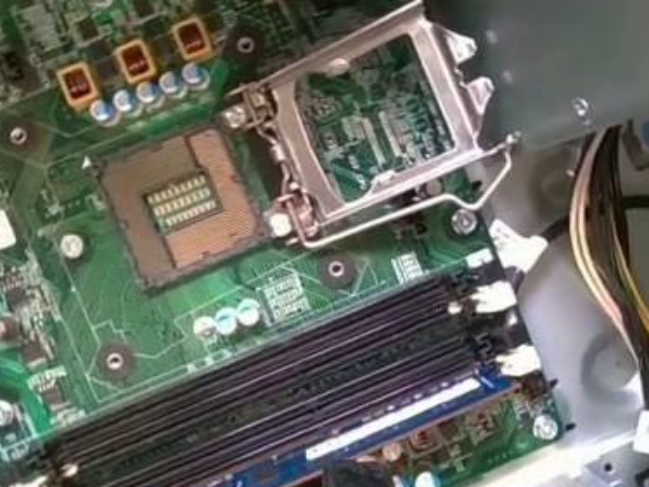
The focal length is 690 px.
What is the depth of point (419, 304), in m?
0.213
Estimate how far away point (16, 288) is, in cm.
21.0
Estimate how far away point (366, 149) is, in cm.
21.6
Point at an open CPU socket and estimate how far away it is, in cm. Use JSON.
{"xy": [177, 203], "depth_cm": 21.2}
